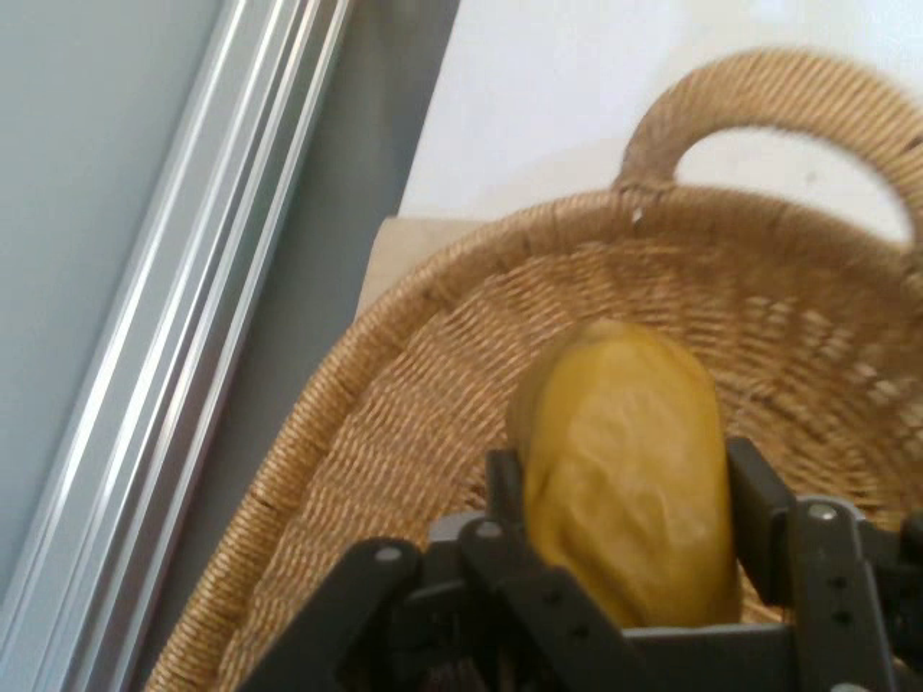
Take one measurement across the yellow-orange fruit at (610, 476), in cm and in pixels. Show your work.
Real size ~ 3.9 cm
Edge pixels: (523, 486), (726, 465)
Size in pixels = sqrt((726 - 523)**2 + (486 - 465)**2) = 204 px
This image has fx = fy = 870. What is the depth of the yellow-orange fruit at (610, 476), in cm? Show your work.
Depth = focal length * real size / size in pixels = 870 * 3.9 / 204 = 16.6 cm
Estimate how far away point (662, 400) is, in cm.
17.2
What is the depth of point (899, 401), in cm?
30.2
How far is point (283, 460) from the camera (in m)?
0.323
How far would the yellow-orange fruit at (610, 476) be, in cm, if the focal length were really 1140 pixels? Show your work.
Depth = focal length * real size / size in pixels = 1140 * 3.9 / 204 = 21.8 cm
